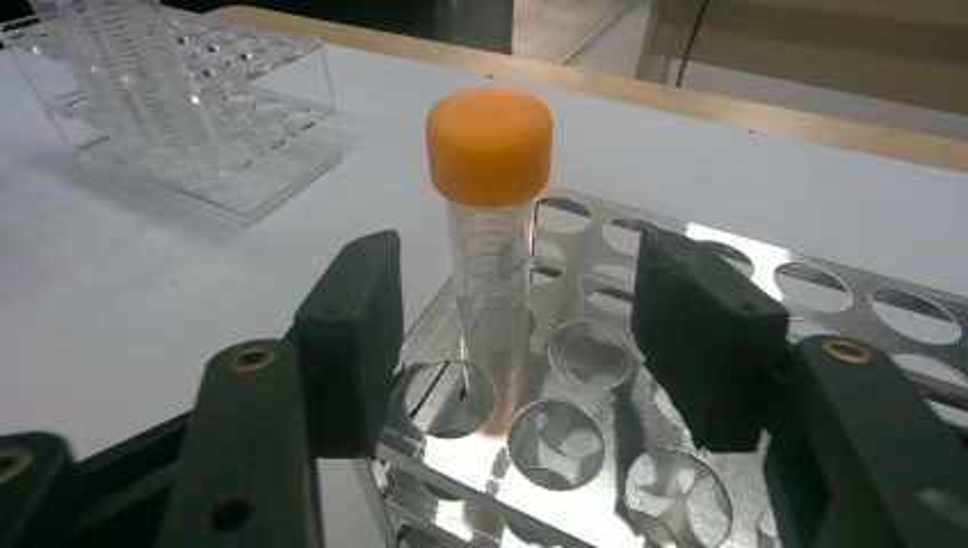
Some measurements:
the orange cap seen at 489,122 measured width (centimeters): 2.0
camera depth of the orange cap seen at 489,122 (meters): 0.079
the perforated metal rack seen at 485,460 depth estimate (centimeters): 9.6
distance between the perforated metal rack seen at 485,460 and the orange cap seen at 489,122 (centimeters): 6.3
